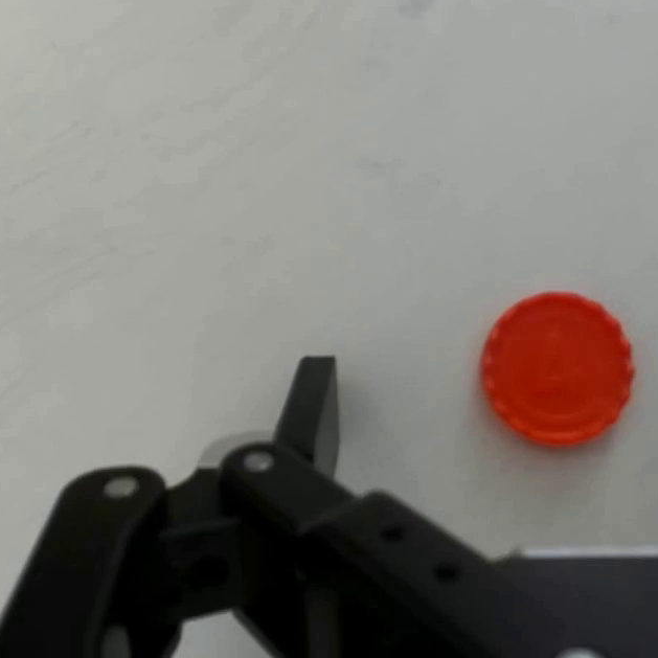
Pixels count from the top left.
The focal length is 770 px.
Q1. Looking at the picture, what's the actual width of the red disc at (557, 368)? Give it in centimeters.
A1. About 3.3 centimeters.

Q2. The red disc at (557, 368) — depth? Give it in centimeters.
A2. It's 16.2 centimeters away.

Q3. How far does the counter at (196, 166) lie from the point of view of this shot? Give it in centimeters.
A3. Approximately 16.3 centimeters.

